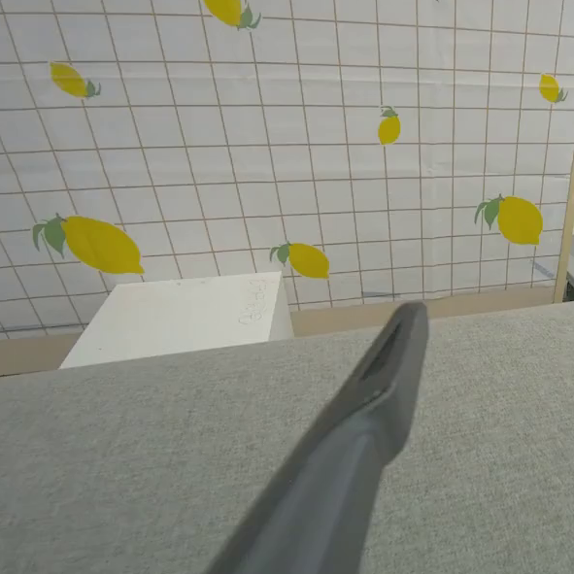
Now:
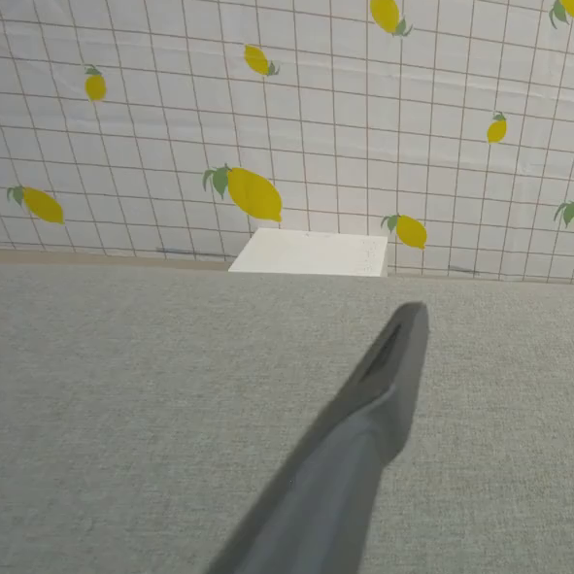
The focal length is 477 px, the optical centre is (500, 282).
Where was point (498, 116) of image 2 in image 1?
[388, 111]
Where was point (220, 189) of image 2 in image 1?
[58, 246]
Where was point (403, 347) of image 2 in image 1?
on the gripper
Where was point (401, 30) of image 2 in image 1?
[248, 21]
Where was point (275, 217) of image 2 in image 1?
[135, 268]
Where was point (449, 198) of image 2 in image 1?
[347, 215]
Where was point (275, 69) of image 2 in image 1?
[95, 88]
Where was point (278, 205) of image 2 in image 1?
[135, 254]
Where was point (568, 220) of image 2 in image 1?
[491, 221]
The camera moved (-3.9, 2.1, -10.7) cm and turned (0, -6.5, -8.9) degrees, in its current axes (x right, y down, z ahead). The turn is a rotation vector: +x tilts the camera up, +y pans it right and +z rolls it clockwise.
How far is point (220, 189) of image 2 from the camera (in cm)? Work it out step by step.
In image 1: (58, 246)
Lens distortion: too large to triangulate
Depth ≈ 79.0 cm
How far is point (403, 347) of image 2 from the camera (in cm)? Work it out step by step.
In image 1: it moves with the camera, so can't triangulate
Depth ≈ 9.7 cm
